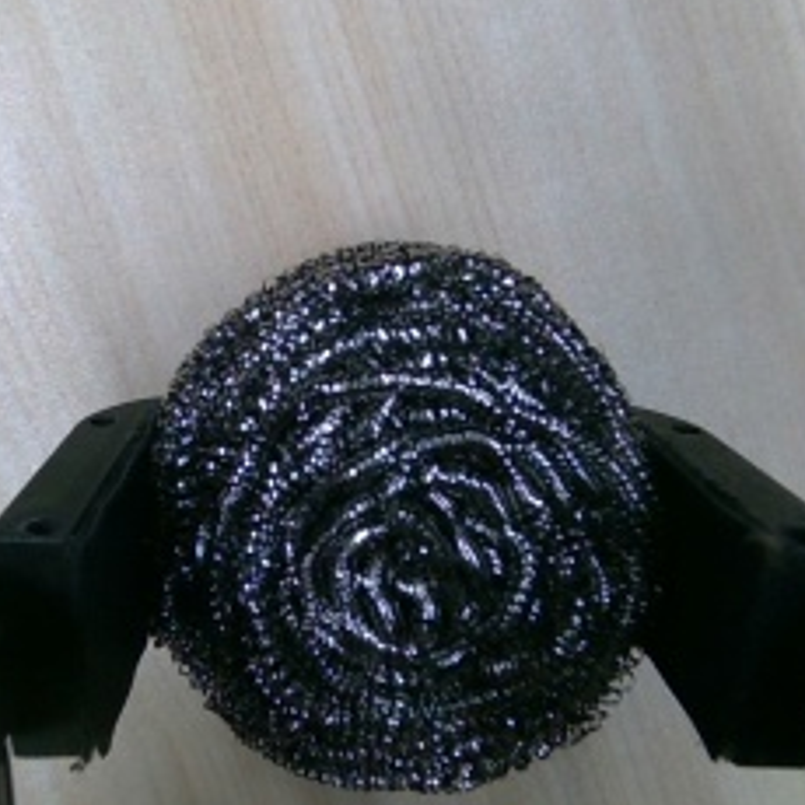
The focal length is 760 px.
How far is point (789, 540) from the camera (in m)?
0.065
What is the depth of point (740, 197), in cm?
11.1
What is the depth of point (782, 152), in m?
0.111
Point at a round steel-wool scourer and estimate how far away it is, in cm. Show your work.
Pixel: (404, 474)
Endpoints: (169, 516), (645, 516)
Span in pixels = 645 - 169 = 476 px
True span: about 4.7 cm
Depth = focal length * true span / span in pixels = 760 * 4.7 / 476 = 7.5 cm
